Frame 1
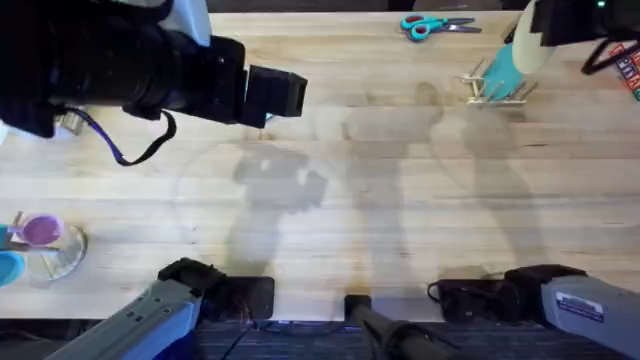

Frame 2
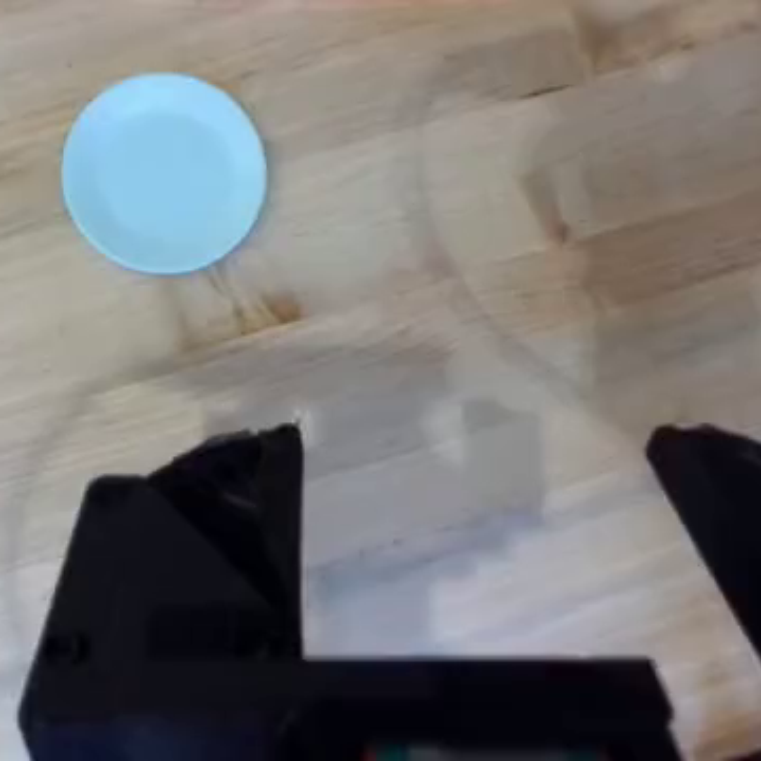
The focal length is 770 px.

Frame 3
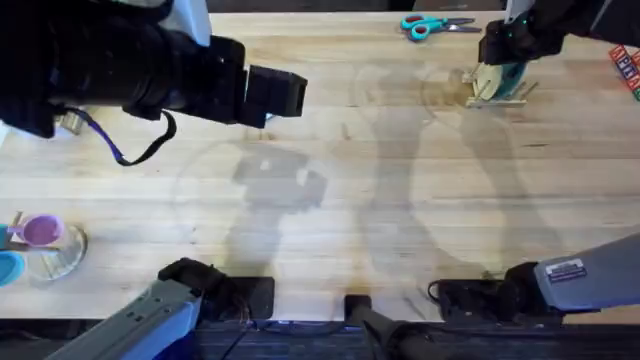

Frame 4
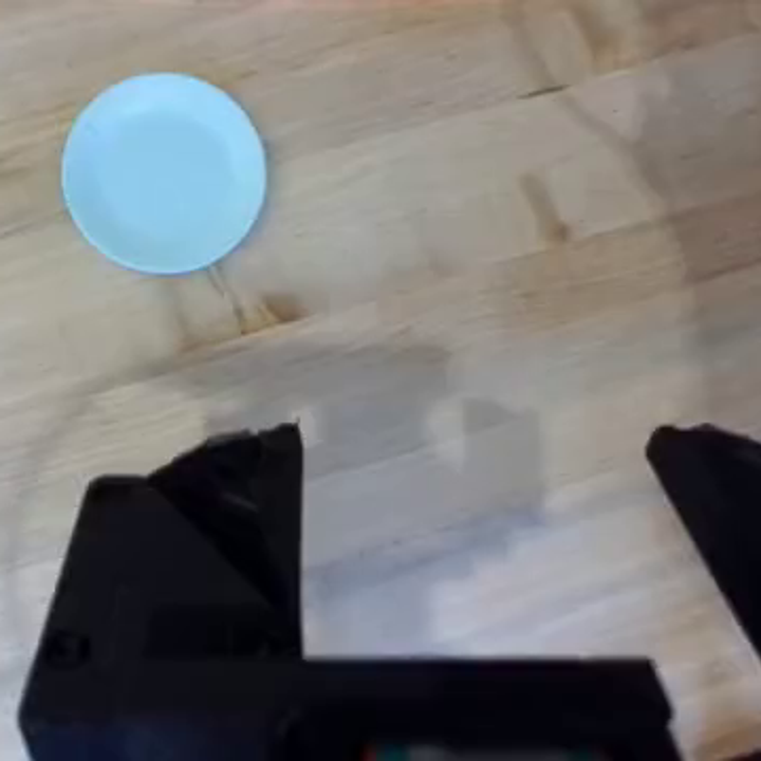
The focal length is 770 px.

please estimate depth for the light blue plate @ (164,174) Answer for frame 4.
About 0.440 m.
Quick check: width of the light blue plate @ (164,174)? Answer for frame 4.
About 0.114 m.
